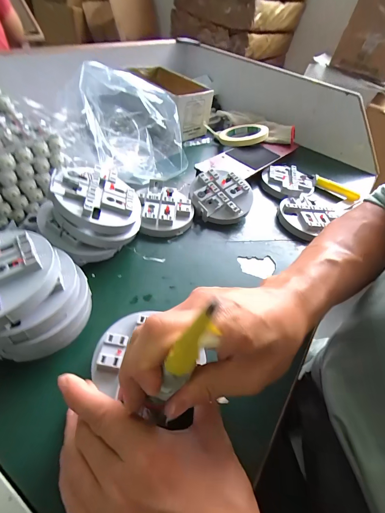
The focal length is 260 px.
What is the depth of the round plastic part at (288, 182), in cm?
51.7
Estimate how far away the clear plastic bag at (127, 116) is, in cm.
46.6
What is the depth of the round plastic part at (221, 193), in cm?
42.7
